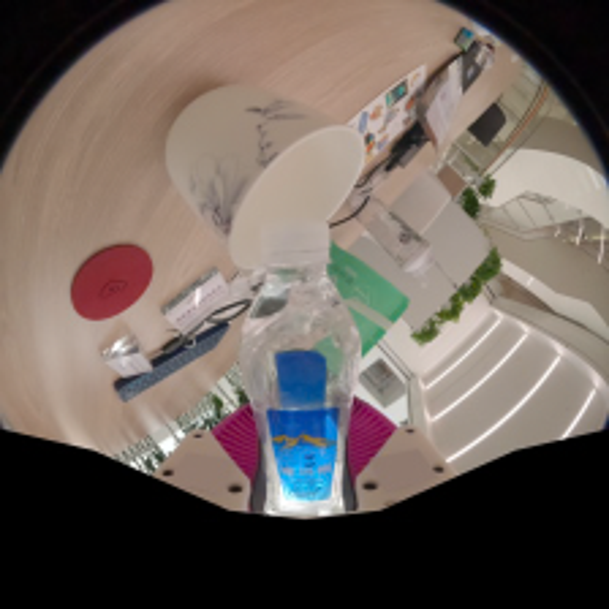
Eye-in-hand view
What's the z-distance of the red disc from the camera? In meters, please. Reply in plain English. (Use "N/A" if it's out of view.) I'd say 0.15 meters.
